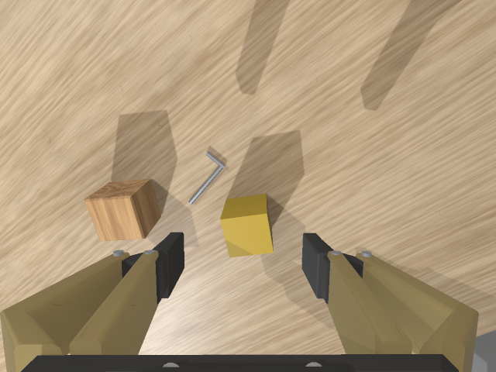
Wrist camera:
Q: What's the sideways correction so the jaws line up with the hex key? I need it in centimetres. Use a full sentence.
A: The left/right gap between the gripper fingers and the hex key measures 2.7cm left.
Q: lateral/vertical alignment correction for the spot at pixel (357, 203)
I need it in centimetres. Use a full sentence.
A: To line the gripper up with the spot at pixel (357, 203), it should move 9.4cm right and 2.1cm up.
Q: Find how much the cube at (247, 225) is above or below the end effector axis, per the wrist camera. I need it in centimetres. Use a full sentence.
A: The up/down move of the end effector in its own frame that lines it up with the cube at (247, 225) is 1.0cm up.
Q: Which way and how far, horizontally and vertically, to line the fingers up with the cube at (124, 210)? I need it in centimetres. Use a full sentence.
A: The planar move that aligns the end effector with the cube at (124, 210) is 8.5cm left and 2.1cm up.
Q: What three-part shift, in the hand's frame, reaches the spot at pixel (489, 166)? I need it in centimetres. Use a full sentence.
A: In gripper coordinates, the offset from the fingertips to the spot at pixel (489, 166) is 18.6cm right, 5.2cm up and 3.4cm forward.
